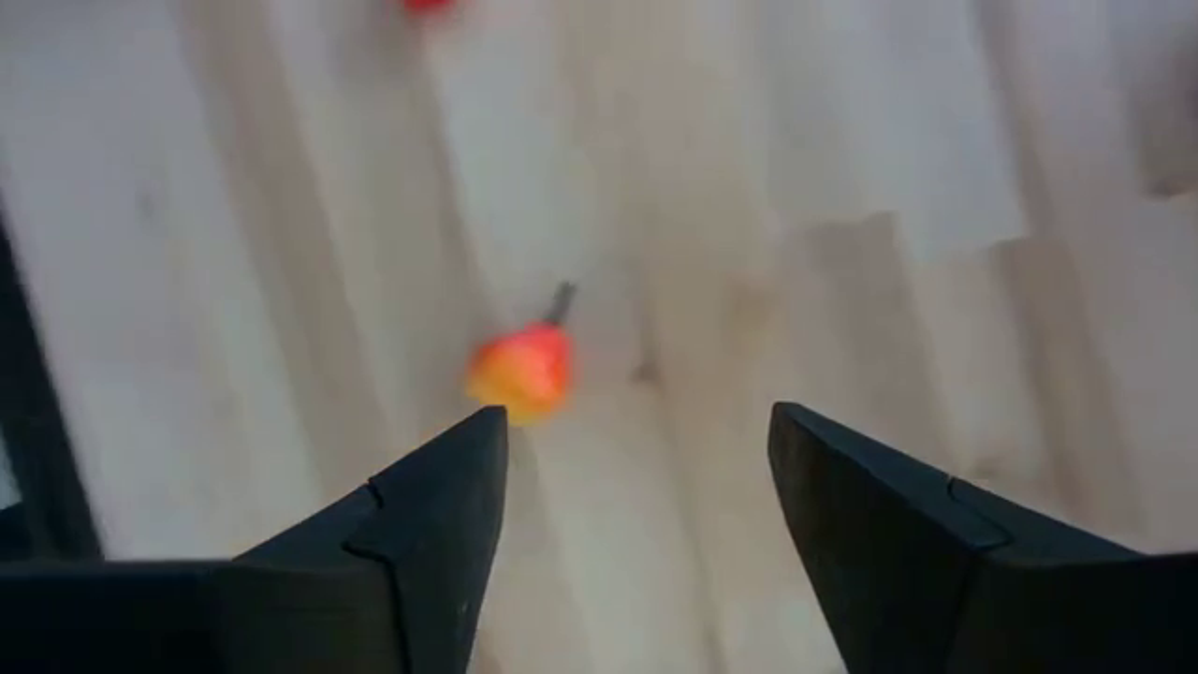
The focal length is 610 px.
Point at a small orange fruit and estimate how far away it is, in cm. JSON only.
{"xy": [519, 367], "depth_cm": 17.6}
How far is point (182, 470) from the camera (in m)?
0.19
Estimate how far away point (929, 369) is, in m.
0.20
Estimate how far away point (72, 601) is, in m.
0.04
